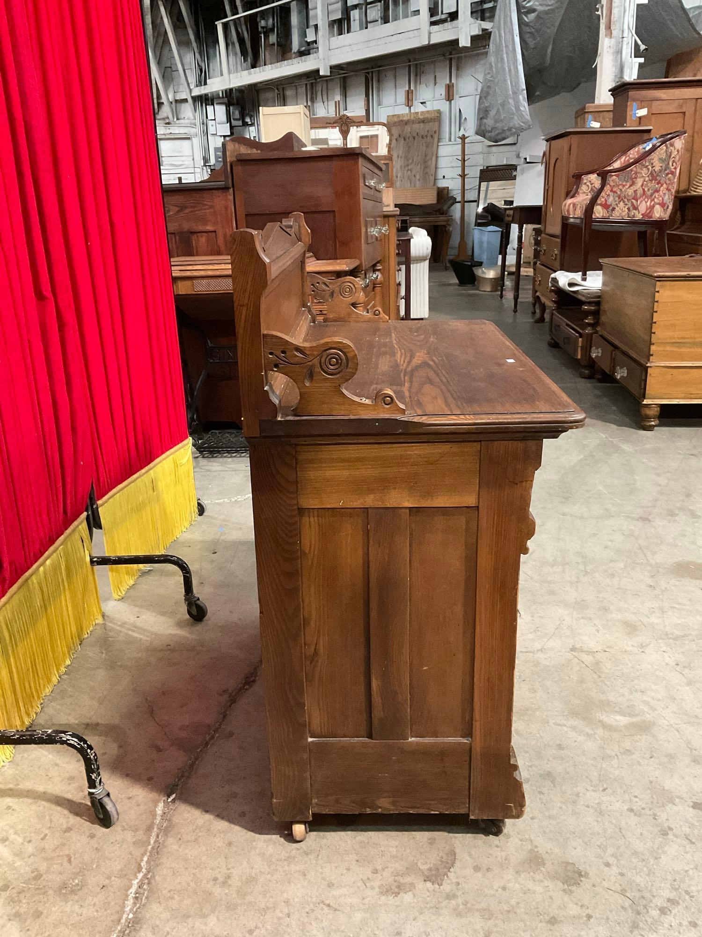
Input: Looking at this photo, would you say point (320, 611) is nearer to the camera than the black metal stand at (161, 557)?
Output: yep
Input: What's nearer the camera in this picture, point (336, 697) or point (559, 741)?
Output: point (336, 697)
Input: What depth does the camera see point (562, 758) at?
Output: 188 cm
